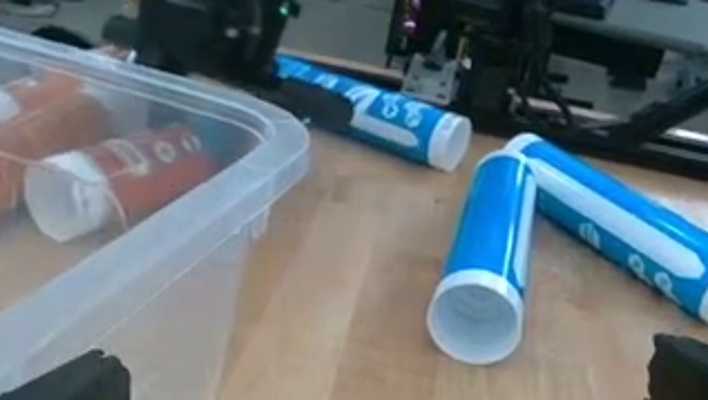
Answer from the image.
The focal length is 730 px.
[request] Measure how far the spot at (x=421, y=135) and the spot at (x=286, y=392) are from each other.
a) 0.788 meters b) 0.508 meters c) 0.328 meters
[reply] c) 0.328 meters
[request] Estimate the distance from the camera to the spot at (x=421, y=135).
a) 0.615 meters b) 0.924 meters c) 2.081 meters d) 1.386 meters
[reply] a) 0.615 meters
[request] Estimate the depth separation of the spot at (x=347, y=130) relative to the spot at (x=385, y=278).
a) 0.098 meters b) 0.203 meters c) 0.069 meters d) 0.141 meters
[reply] b) 0.203 meters
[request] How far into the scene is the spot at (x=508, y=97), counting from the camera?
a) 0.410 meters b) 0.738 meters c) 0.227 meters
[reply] b) 0.738 meters
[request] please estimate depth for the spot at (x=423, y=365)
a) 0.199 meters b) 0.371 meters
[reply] b) 0.371 meters
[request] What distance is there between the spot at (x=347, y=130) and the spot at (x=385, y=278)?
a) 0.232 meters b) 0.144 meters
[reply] a) 0.232 meters
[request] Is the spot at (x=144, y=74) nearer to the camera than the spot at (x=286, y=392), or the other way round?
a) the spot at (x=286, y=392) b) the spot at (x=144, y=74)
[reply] b) the spot at (x=144, y=74)
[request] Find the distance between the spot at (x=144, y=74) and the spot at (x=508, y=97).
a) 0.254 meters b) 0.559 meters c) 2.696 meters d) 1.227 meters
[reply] b) 0.559 meters
